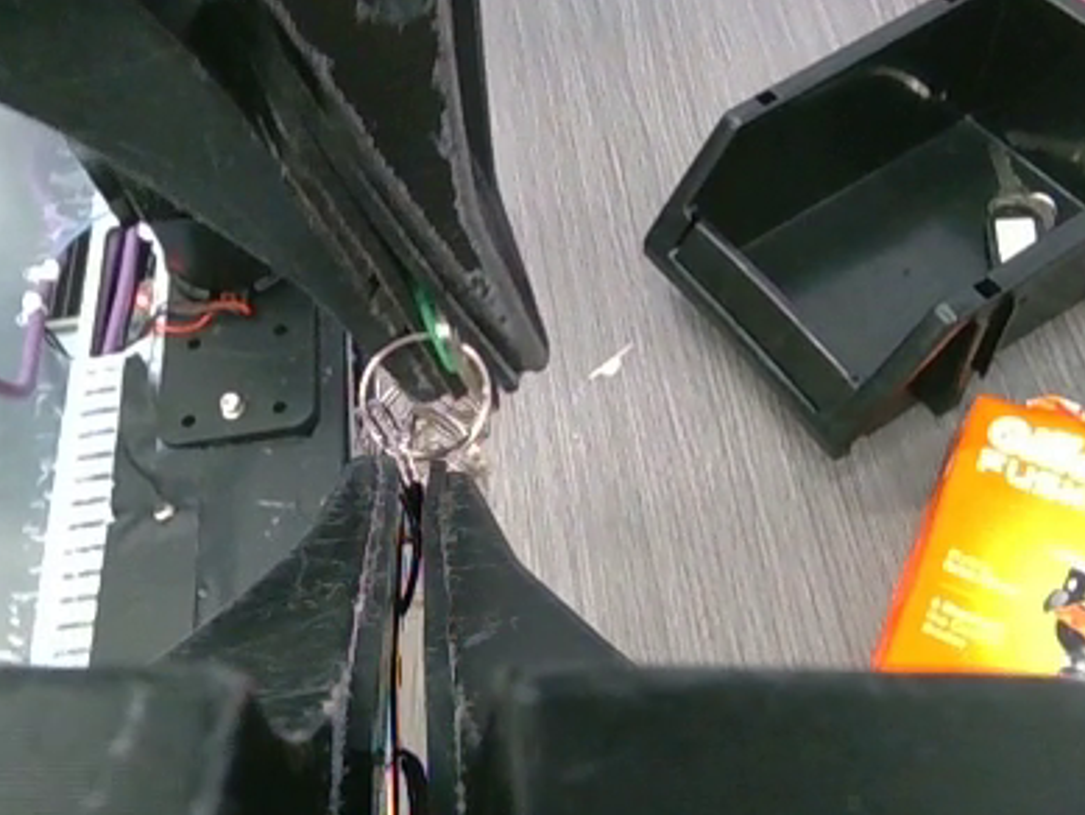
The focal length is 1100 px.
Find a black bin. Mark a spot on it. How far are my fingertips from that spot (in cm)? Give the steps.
Where the fingertips would meet: pixel (407, 491), depth ≈ 14.9 cm
Black bin: pixel (824, 227), depth ≈ 46.6 cm
Ahead = object depth − fingertip depth = 46.6 − 14.9 = 31.7 cm
Right of the fingertips ≈ 17.2 cm
Down from the fingertips ≈ -7.4 cm
Distance = √(ahead² + right² + down²) = √(31.7² + 17.2² + (-7.4)²) = 36.8 cm
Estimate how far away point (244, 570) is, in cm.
42.8
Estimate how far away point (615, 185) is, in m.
0.503
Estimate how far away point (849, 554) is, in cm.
39.1
